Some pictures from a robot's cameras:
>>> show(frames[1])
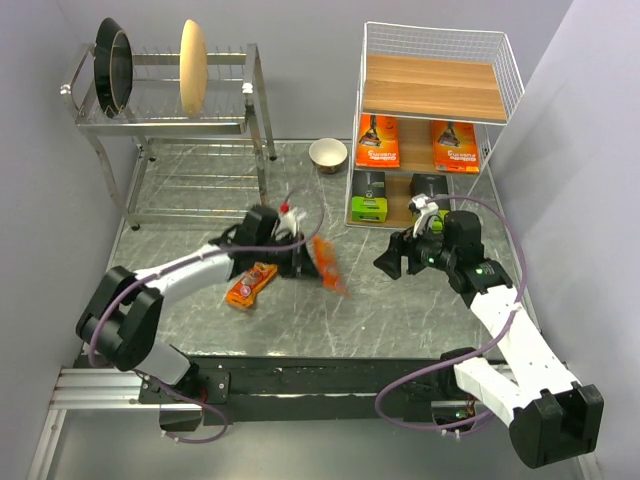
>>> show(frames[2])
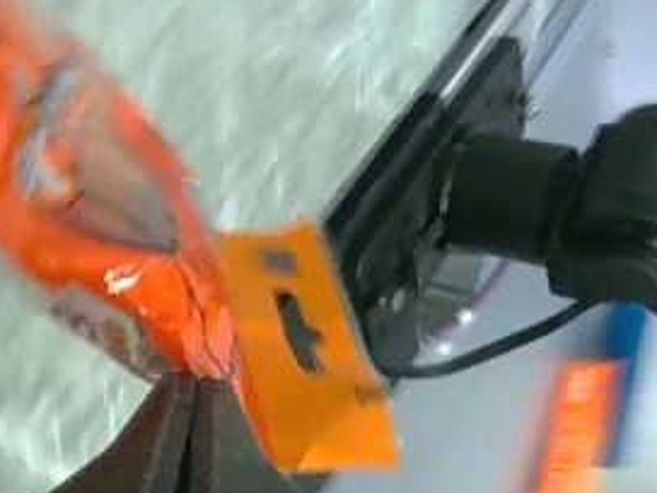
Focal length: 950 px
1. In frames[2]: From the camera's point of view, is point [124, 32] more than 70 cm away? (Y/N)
N
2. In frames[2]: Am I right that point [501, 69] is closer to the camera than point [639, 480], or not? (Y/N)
Y
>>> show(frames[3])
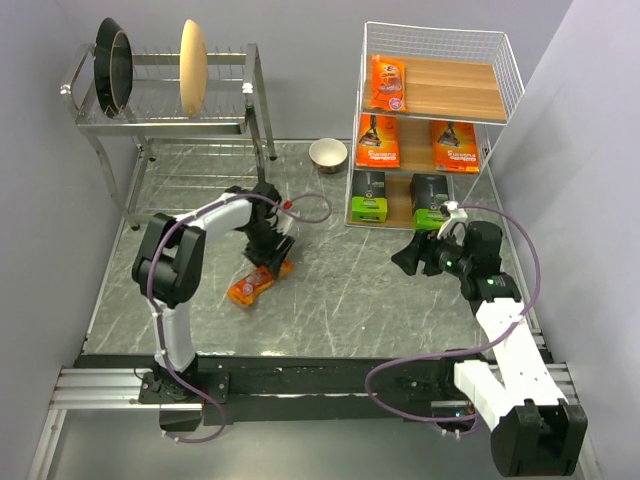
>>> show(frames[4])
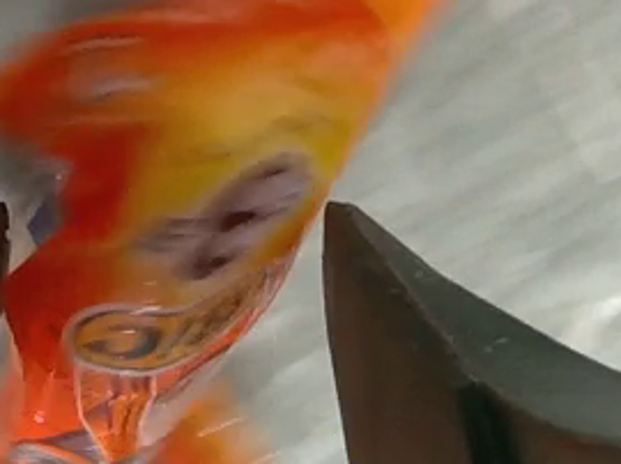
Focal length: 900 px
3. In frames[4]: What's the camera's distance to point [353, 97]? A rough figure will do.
13 cm
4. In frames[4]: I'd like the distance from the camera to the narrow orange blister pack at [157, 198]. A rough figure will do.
12 cm
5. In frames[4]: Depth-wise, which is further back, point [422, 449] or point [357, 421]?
point [357, 421]
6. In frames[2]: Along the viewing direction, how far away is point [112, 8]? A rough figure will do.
28 cm
